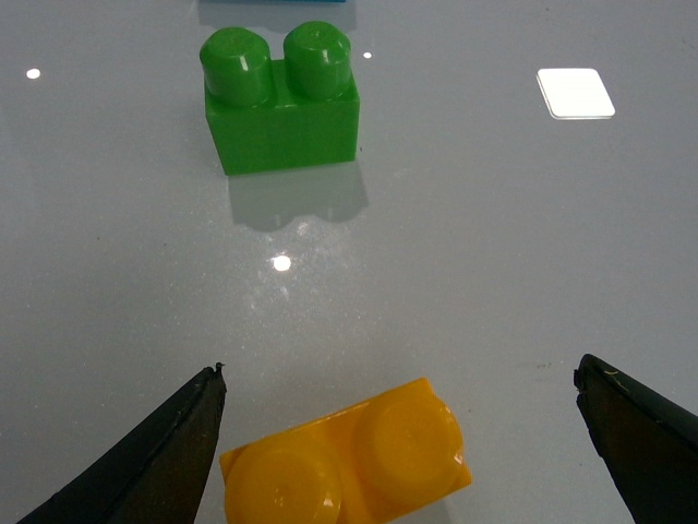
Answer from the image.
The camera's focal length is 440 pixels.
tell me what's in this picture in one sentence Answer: a gripper's two dark fingers are on either side of an orange toy block on a shiny grey surface, with a green toy block and a small white square farther back and a bit of something blue at the top edge.
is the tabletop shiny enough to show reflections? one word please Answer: yes
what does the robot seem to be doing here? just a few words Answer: picking up or stacking toy blocks
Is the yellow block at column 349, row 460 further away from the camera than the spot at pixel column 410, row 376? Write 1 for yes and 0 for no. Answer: 0
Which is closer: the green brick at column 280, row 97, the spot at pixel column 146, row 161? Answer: green brick at column 280, row 97
